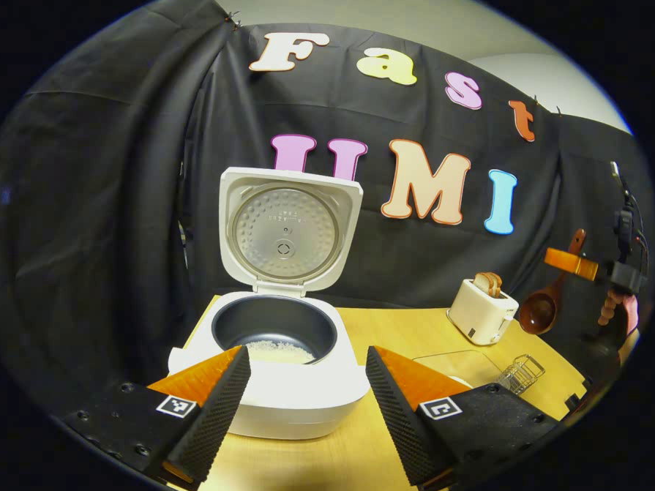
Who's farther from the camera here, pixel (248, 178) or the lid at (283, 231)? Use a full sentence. Of pixel (248, 178) and the lid at (283, 231), the one sitting further away is the lid at (283, 231).
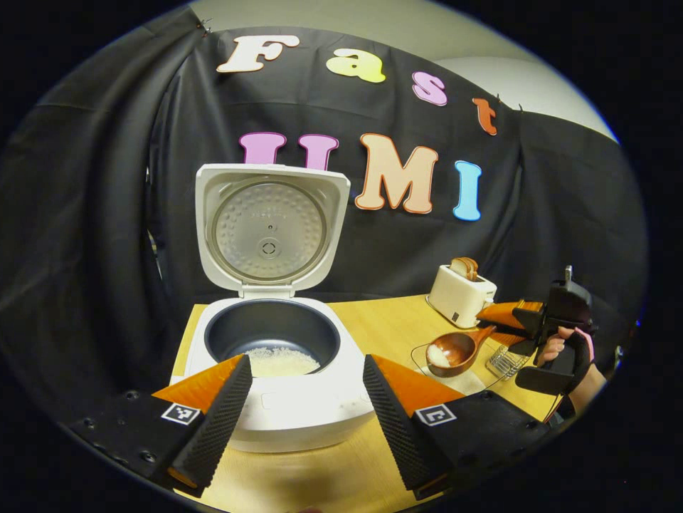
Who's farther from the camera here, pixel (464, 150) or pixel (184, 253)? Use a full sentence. Of pixel (464, 150) and pixel (184, 253), the one sitting further away is pixel (464, 150).
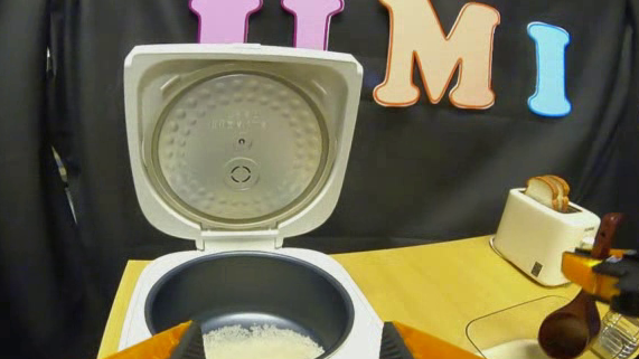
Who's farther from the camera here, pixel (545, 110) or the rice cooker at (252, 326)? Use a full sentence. Of pixel (545, 110) and the rice cooker at (252, 326), the one sitting further away is pixel (545, 110).
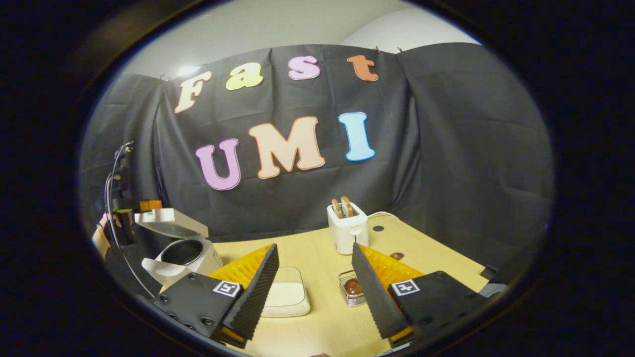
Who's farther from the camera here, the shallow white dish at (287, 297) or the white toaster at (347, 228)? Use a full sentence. Of the shallow white dish at (287, 297) and the white toaster at (347, 228), the one sitting further away is the white toaster.
